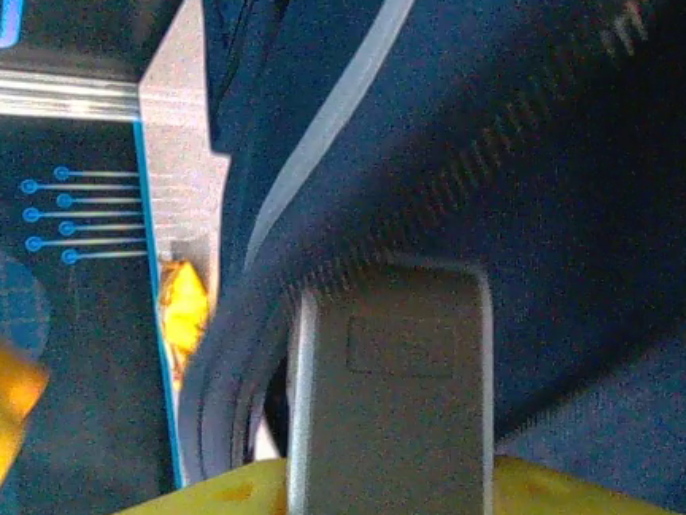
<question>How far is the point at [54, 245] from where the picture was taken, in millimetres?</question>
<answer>793</answer>
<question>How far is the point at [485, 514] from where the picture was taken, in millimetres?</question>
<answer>74</answer>
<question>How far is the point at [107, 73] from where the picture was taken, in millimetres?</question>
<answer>820</answer>
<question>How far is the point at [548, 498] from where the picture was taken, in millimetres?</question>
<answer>74</answer>
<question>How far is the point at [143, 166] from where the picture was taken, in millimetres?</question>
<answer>854</answer>
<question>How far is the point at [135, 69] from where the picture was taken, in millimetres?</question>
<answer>820</answer>
